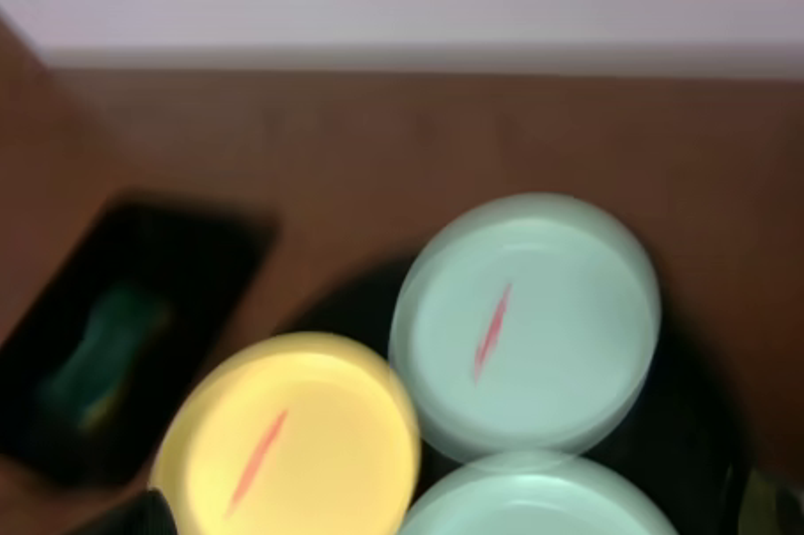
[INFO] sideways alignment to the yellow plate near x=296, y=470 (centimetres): left by 10.5
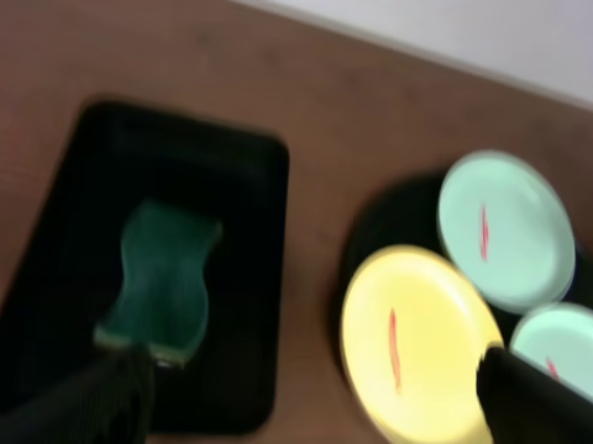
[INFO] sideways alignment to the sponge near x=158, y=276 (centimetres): left by 12.3
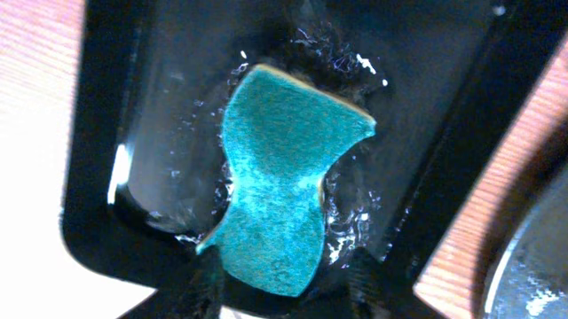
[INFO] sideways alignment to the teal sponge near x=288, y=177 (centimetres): right by 0.2
